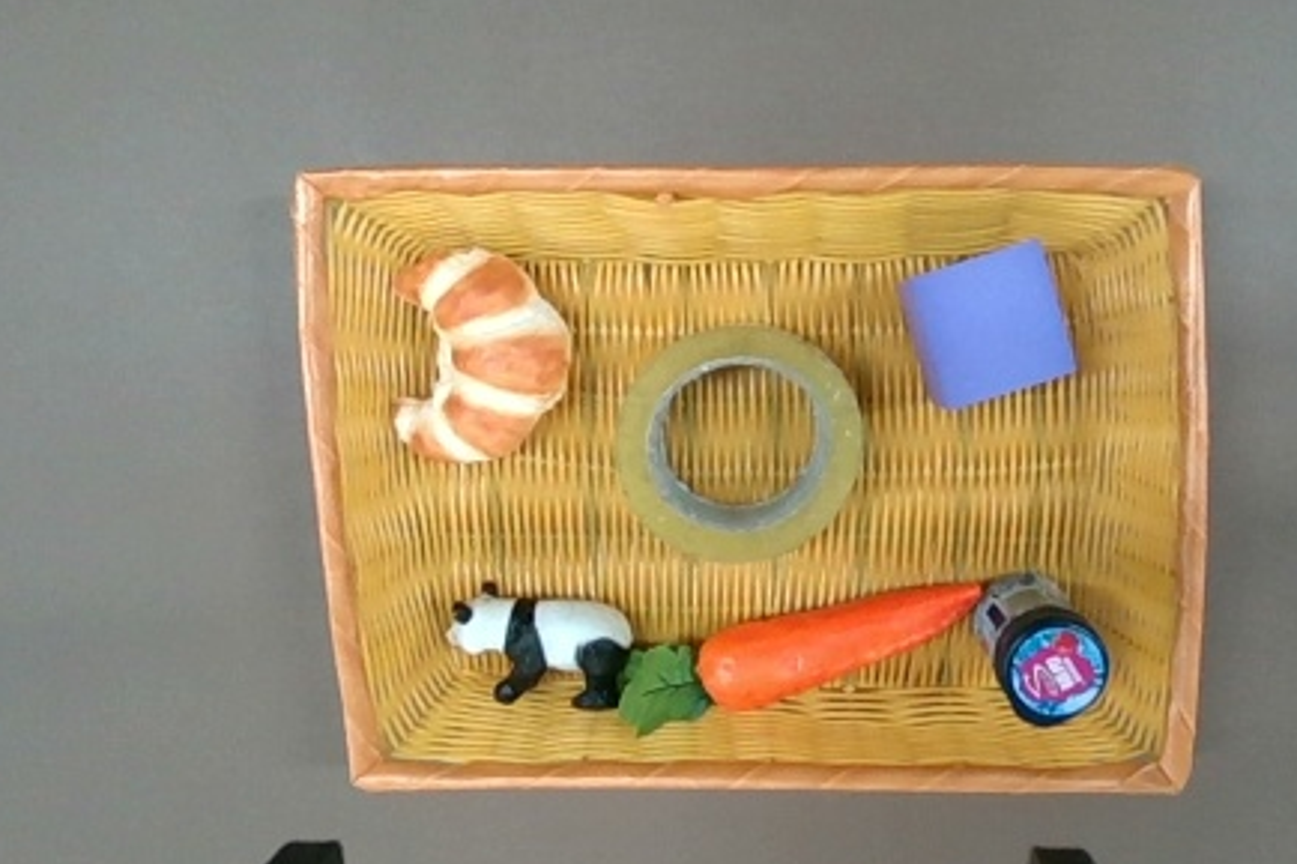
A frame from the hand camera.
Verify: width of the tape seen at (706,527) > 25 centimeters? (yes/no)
no
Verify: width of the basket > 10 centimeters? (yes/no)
yes
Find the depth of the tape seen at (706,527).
53.8 centimeters
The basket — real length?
39.9 centimeters
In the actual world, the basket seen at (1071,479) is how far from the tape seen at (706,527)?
18.4 centimeters
